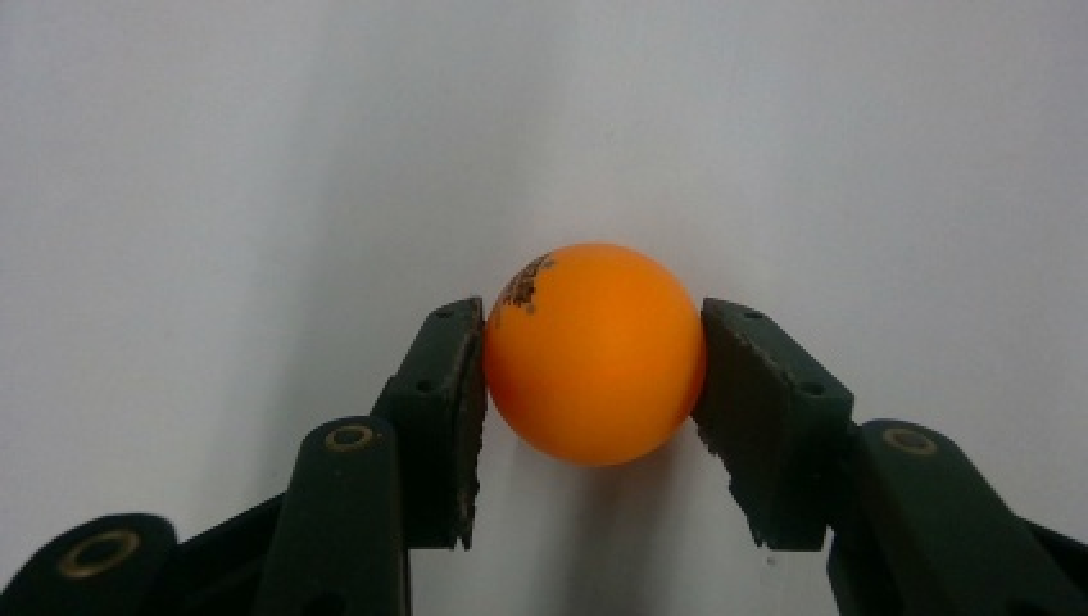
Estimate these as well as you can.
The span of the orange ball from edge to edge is 3.4 centimeters.
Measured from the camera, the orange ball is 7.6 centimeters away.
